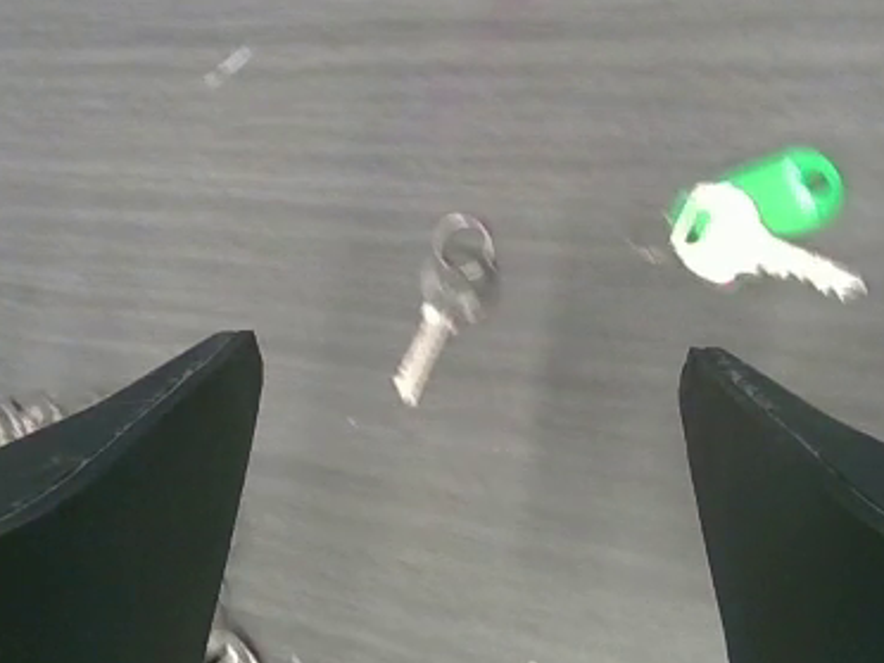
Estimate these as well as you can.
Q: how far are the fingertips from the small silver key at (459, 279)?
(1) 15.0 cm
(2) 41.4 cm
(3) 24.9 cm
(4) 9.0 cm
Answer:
1
